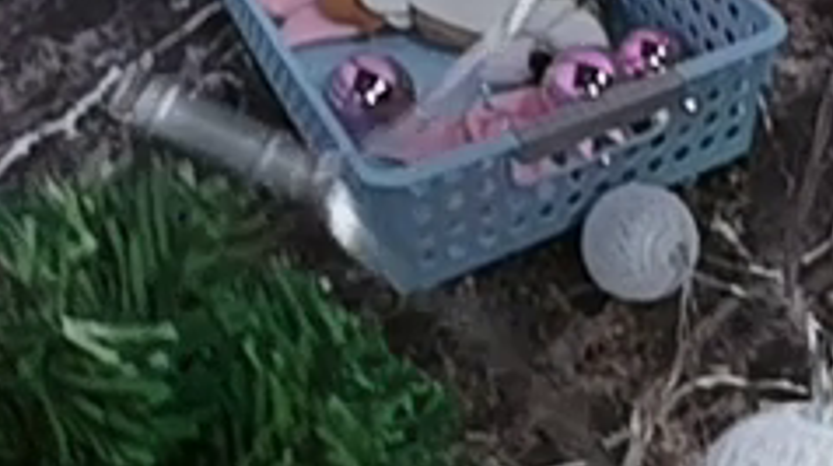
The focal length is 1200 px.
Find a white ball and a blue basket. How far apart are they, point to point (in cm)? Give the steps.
White ball: pixel (642, 236), depth ≈ 50.2 cm
Blue basket: pixel (470, 208), depth ≈ 51.2 cm
Offset across the image ≈ 7.3 cm
Depth offset = 51.2 − 50.2 = 1.0 cm
Distance = √(offset across the image² + depth offset²) = √(7.3² + 1.0²) = 7.4 cm
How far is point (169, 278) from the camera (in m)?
0.195
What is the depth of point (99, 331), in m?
0.171
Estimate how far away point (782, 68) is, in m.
0.641
